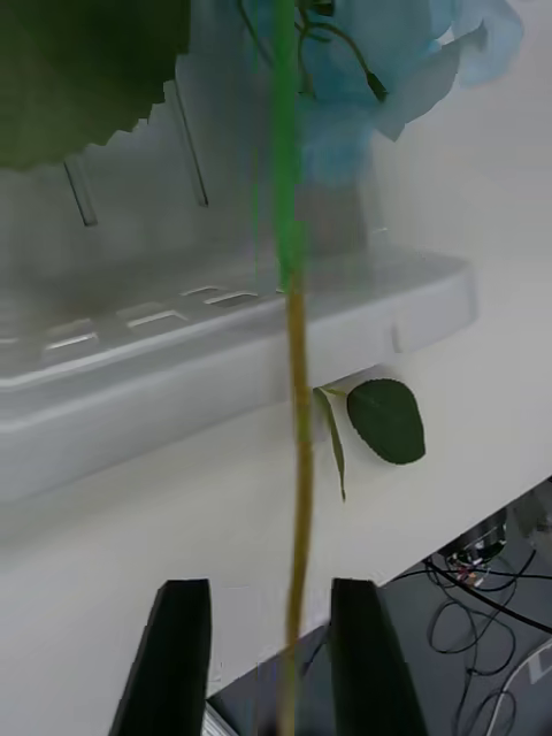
- Assess if the stray leaf near <384, 421> is at a larger distance from the camera than the spot at <90, 248>. Reply YES or NO.
= YES
- Which is nearer in depth, the thin stem near <299, 461> or the spot at <120, 243>?
= spot at <120, 243>
- Can you tell how far the spot at <439, 342> is from the camera? [m] Roughly is fine. Just the number.
= 0.27
